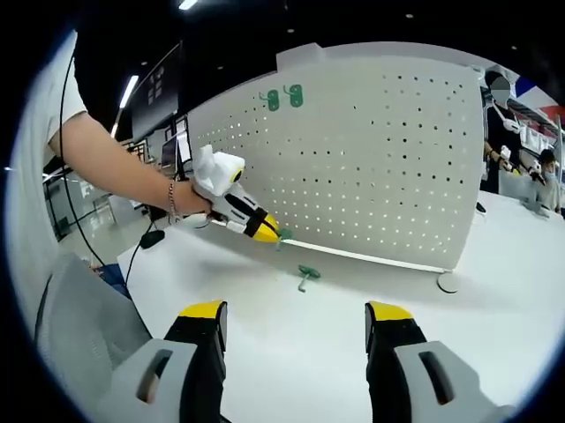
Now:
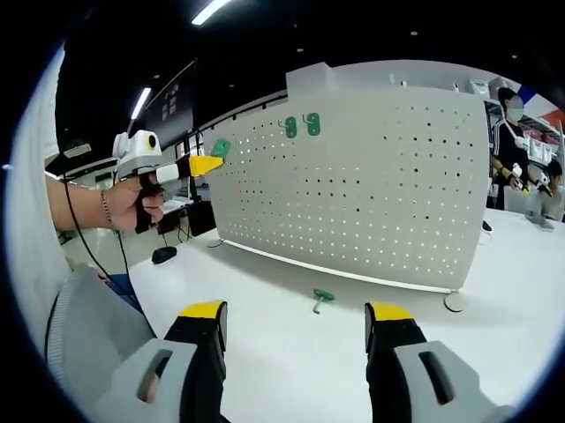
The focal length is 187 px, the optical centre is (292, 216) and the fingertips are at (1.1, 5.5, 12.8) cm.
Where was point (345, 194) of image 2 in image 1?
[330, 166]
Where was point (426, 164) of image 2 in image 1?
[416, 135]
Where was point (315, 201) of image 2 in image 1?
[299, 175]
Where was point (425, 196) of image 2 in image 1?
[415, 169]
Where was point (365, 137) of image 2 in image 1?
[350, 106]
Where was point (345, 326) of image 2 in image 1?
[332, 304]
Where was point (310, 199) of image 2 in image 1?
[294, 173]
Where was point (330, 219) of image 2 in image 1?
[315, 193]
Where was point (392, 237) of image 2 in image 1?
[381, 212]
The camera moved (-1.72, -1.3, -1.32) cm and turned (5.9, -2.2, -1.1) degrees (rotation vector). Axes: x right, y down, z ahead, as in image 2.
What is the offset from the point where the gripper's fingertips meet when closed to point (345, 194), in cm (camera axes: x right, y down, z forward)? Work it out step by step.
In image 1: (330, 166)
Lens distortion: small
Corrected for the turn = (330, 166) rotated by (-5.9, 2.2, 1.1) degrees = (337, 187)
Parallax in x = 337 - 345 = -8 px, too small to triangulate
Depth ≈ 33.1 cm
Right of the camera ≈ 9.6 cm
Down from the camera ≈ -4.1 cm
From the fingertips = (right, down, depth) - fingertips = (9.6, -4.1, 33.1) - (1.1, 5.5, 12.8) = (8.5, -9.6, 20.3) cm
Between the fingers? no
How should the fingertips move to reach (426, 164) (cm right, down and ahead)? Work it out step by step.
In image 1: (416, 135)
Lens distortion: too large to triangulate
Depth ≈ 23.4 cm
Right of the camera ≈ 21.4 cm
Down from the camera ≈ -8.4 cm
From the fingertips = (right, down, depth) - fingertips = (21.4, -8.4, 23.4) - (1.1, 5.5, 12.8) = (20.3, -13.9, 10.6) cm
Between the fingers? no
